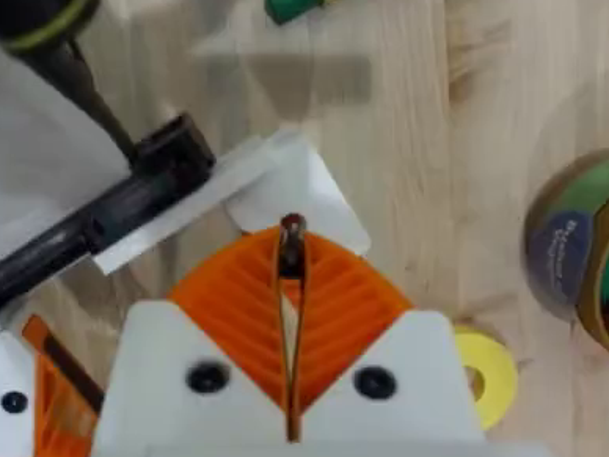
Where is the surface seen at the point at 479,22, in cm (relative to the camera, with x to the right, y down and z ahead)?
(11.7, -13.8, 39.1)

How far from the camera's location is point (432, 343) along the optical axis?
150 millimetres

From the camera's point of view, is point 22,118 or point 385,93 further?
point 385,93

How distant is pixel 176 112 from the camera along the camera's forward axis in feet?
1.230

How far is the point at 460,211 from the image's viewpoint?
0.423 m

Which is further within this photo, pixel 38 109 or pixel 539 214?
pixel 539 214

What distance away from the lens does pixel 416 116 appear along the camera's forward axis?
1.315 feet

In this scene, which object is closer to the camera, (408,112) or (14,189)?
(14,189)

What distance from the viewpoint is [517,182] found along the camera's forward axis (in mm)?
424

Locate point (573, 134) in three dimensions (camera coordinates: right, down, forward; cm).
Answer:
(19.2, -6.8, 42.2)

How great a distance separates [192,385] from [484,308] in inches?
13.83

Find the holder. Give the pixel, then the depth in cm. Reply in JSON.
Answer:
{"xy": [234, 189], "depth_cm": 19.9}

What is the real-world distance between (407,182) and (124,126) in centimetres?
19.8

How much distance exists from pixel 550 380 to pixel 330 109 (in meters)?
0.283

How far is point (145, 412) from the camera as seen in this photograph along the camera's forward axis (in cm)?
12.6

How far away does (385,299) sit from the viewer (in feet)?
0.552

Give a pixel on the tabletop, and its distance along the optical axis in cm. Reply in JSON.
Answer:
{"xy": [455, 156], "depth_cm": 41.2}

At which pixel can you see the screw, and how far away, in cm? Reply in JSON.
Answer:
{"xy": [291, 236], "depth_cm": 18.6}

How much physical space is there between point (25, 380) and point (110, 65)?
217 mm

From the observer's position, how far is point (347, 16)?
377 mm
